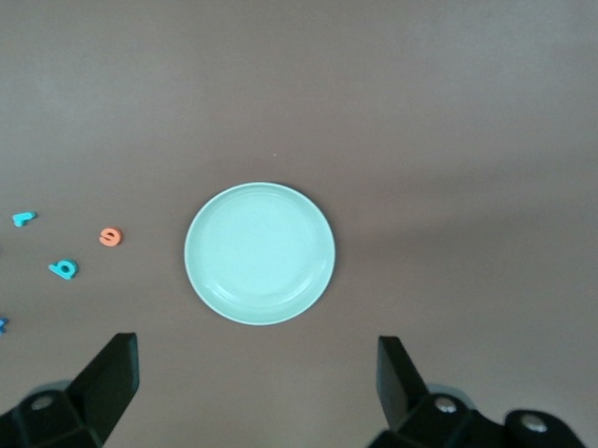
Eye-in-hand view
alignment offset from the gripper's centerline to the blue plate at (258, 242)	2.6 centimetres to the left, 4.9 centimetres down
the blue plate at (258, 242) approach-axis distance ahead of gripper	39.1 centimetres
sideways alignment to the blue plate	2.6 centimetres to the left
